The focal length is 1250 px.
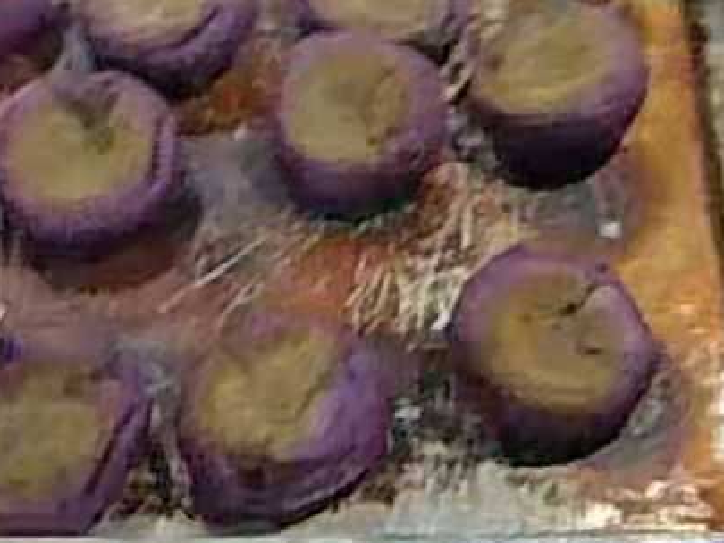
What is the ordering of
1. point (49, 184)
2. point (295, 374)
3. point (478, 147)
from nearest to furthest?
1. point (295, 374)
2. point (49, 184)
3. point (478, 147)

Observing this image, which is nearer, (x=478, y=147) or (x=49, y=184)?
(x=49, y=184)

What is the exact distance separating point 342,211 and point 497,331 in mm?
113

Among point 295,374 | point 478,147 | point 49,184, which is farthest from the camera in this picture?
point 478,147

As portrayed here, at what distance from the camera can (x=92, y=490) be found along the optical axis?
48.3 centimetres

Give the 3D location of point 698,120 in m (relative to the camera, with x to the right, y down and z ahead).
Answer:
(0.163, -0.073, 0.601)

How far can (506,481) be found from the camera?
0.497 meters

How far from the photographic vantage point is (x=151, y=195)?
563 mm

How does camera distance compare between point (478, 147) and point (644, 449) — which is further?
point (478, 147)

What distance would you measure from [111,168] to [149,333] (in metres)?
0.075

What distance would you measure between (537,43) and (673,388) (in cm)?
18.2

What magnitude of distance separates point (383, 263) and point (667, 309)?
0.127 meters

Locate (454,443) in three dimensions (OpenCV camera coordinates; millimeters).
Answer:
(38, 70, 509)

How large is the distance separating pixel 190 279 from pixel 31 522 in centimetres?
12.9

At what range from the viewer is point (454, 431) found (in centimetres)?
51.2

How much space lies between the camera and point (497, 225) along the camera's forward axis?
57.5cm

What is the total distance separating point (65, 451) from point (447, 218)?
0.663ft

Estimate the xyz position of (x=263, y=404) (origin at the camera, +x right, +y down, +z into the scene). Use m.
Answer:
(-0.038, 0.051, 0.483)

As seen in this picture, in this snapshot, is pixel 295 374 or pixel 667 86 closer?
pixel 295 374

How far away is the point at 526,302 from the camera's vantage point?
0.508 meters

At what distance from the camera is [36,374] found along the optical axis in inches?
19.64

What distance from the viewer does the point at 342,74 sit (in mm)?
567

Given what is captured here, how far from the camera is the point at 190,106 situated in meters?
0.609
